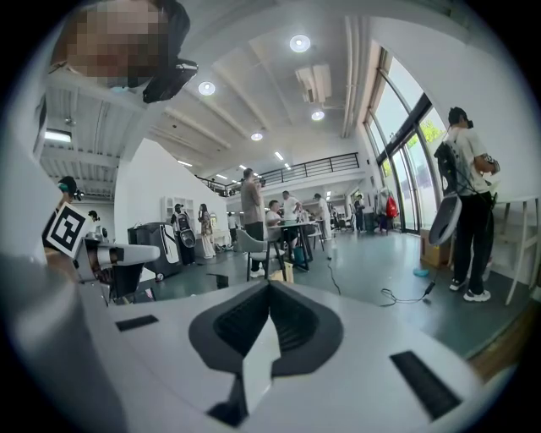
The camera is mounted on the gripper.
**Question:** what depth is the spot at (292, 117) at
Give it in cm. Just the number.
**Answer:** 546.0

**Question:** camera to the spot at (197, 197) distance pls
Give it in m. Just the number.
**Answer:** 4.093

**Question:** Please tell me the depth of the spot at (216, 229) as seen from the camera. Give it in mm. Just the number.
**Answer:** 4706

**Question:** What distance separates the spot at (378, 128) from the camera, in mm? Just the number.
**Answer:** 3062

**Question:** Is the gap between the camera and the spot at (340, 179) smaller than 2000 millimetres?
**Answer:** No.

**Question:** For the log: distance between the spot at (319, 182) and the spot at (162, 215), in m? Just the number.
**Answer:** 6.227

